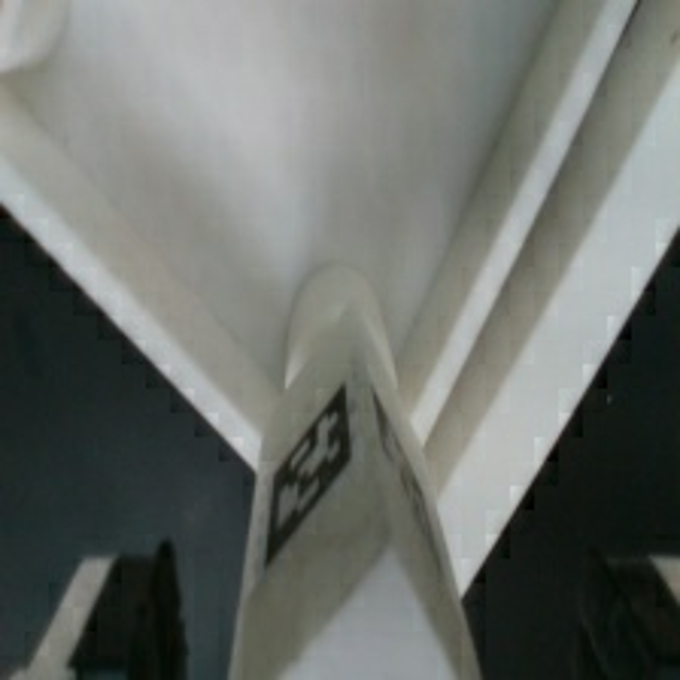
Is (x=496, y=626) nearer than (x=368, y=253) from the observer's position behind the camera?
No

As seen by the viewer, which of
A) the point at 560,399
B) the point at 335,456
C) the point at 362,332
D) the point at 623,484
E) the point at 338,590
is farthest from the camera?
the point at 623,484

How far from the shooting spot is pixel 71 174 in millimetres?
144

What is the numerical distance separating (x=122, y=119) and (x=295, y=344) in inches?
2.56

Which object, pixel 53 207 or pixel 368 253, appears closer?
pixel 53 207

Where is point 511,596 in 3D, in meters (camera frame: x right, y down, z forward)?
(0.066, 0.058, 0.190)

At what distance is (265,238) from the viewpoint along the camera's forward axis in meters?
0.156

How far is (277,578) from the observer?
8.4cm

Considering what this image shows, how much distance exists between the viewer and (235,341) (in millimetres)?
161

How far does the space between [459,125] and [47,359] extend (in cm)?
14.4

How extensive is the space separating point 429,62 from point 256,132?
0.180ft

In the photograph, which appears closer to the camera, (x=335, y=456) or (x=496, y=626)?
(x=335, y=456)

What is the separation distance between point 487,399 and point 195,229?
0.096 m

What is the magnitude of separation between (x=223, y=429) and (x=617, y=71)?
127 mm

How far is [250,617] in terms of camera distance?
84 millimetres

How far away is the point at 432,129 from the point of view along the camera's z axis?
0.499 ft

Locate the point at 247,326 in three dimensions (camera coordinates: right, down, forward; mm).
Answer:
(-33, -2, 161)

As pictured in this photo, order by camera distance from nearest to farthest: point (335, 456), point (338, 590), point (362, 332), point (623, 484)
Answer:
point (338, 590)
point (335, 456)
point (362, 332)
point (623, 484)

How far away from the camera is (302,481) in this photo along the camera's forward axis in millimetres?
96

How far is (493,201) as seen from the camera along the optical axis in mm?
142

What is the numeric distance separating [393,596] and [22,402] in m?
0.153

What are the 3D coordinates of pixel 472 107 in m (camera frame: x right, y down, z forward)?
(0.040, -0.040, 0.151)

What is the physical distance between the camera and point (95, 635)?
2.70 inches
